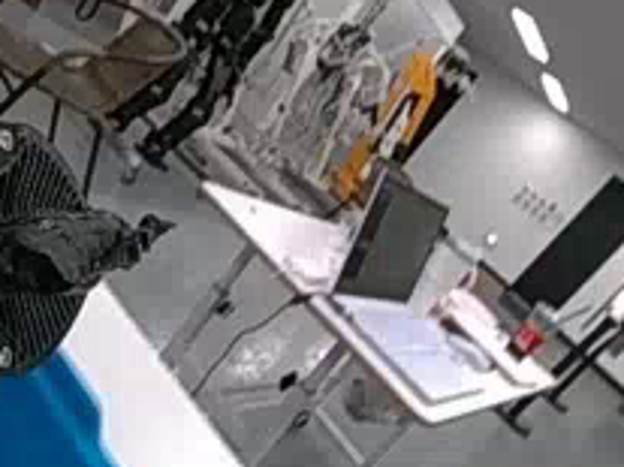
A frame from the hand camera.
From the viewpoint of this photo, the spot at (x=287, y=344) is 281.4 cm away.
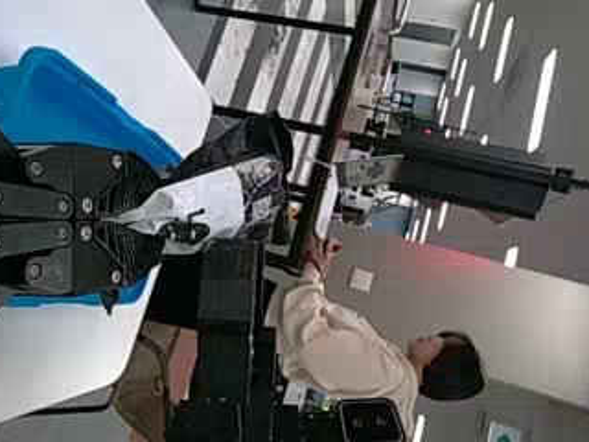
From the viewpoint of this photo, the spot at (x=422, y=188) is 185.1 cm away.
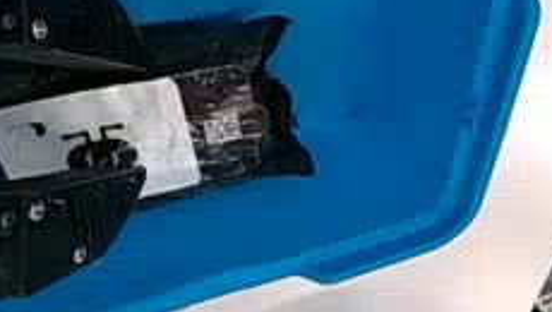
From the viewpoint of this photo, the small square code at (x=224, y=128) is 20.4 cm away.
